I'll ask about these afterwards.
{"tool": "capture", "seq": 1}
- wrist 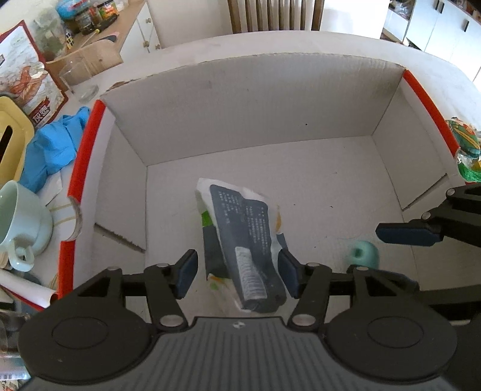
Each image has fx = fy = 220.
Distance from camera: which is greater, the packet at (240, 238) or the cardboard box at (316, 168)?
The cardboard box
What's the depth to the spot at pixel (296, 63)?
15.1 cm
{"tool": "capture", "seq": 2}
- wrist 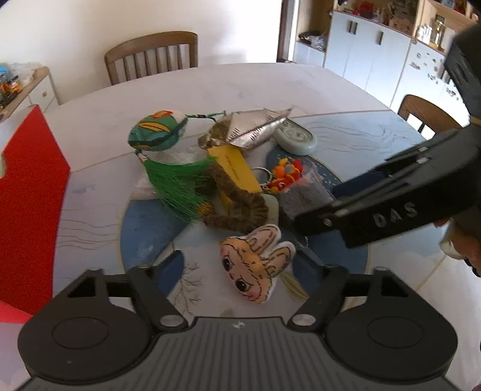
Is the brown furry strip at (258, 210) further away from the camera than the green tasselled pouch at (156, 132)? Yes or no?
No
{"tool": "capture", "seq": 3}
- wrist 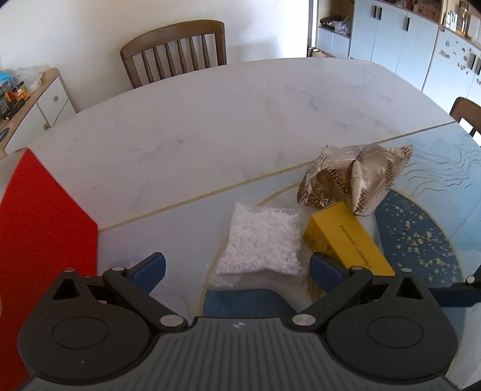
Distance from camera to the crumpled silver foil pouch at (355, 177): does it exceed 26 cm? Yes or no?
No
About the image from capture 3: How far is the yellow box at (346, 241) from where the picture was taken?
13.4 cm
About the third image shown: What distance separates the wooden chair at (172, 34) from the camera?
72.1 cm
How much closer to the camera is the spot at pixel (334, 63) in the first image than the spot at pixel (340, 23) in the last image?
163.7 cm
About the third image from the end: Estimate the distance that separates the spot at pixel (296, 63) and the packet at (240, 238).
13.9 cm
